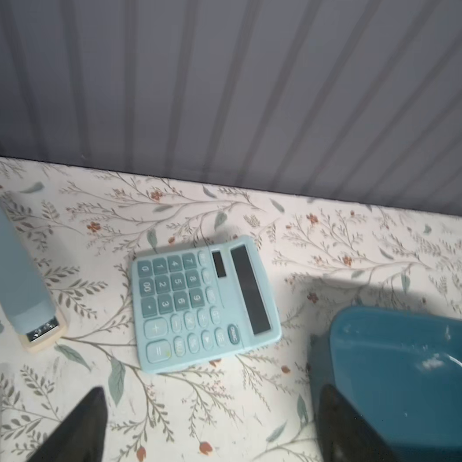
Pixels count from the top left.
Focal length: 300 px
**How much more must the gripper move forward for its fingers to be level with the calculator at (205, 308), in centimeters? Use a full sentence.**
The fingertips would draw level with the calculator at (205, 308) after a forward move of 19 cm.

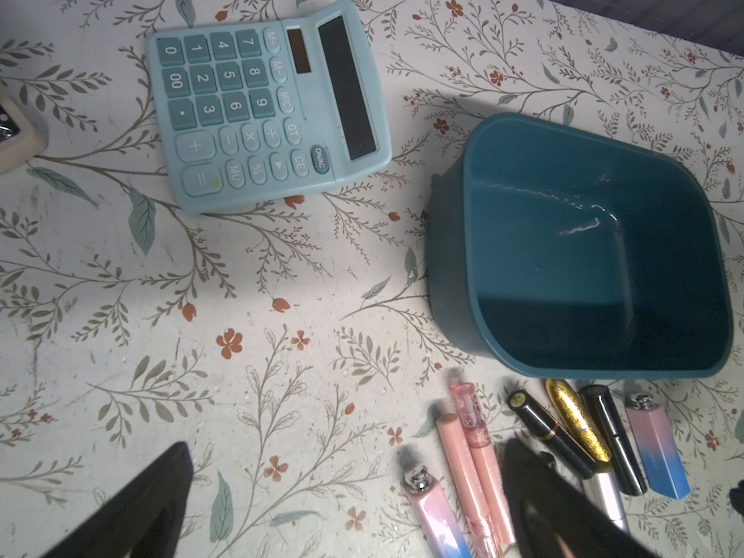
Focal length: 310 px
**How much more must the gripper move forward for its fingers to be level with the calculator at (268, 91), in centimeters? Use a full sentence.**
The fingertips would draw level with the calculator at (268, 91) after a forward move of 18 cm.

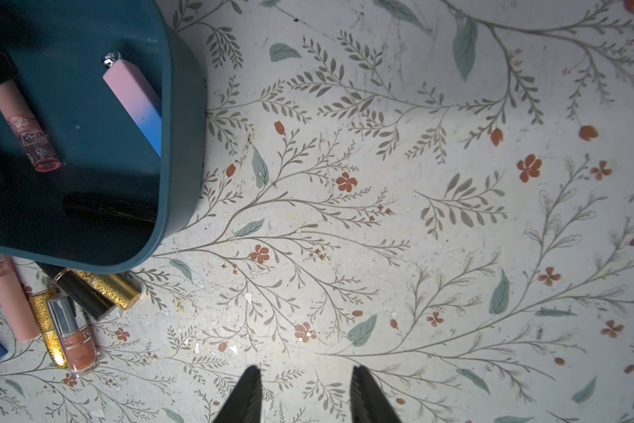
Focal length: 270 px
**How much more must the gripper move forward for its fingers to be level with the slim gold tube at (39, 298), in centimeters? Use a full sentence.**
The fingertips would draw level with the slim gold tube at (39, 298) after a forward move of 13 cm.

